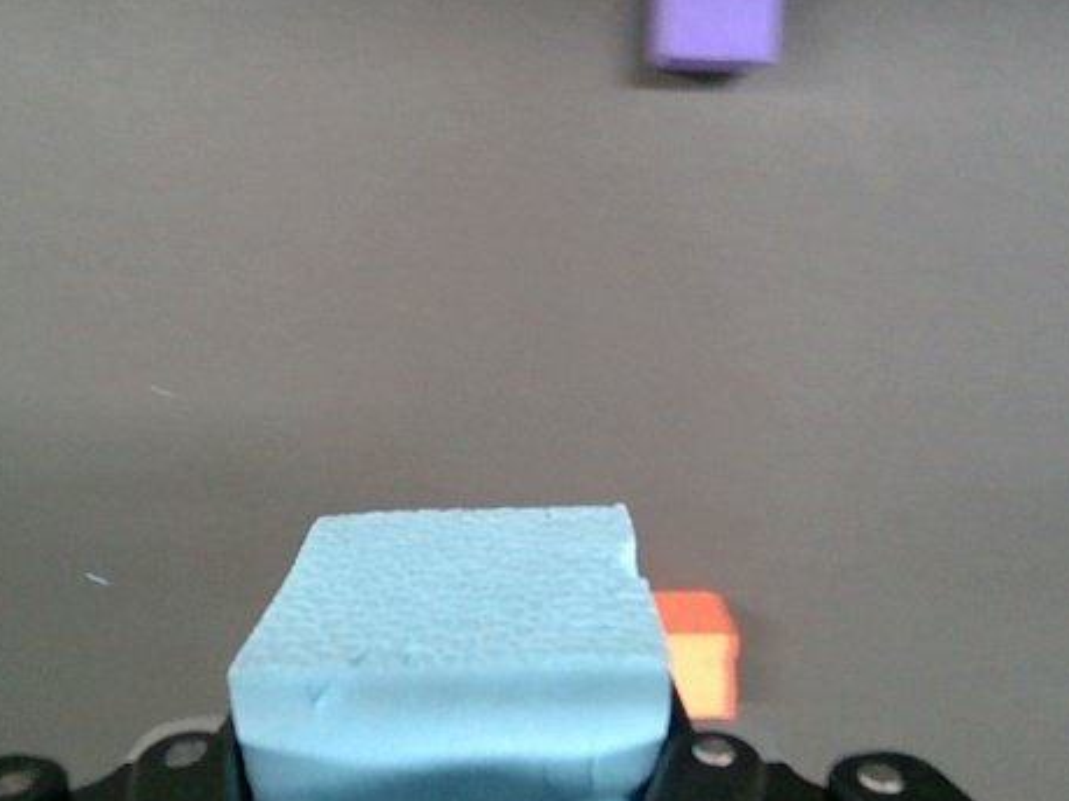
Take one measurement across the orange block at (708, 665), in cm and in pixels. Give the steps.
Physical size ≈ 8.4 cm
Opposite edges: (691, 591), (720, 718)
Apparent size = √((720 - 691)² + (718 - 591)²) = 130 px
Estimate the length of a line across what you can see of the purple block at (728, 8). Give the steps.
Physical size ≈ 7.2 cm
Opposite edges: (653, 8), (781, 8)
Apparent size = 781 - 653 = 128 px
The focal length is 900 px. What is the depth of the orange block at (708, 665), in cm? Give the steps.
Depth = focal length · physical size / apparent size = 900 · 8.4 / 130 = 58.2 cm
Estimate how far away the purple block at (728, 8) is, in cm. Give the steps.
Depth = focal length · physical size / apparent size = 900 · 7.2 / 128 = 50.6 cm
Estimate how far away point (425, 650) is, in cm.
12.5
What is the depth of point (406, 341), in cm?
60.5
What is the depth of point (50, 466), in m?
0.627
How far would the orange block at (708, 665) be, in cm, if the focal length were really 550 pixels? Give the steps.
Depth = focal length · physical size / apparent size = 550 · 8.4 / 130 = 35.5 cm
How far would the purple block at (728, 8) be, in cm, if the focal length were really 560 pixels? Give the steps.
Depth = focal length · physical size / apparent size = 560 · 7.2 / 128 = 31.5 cm
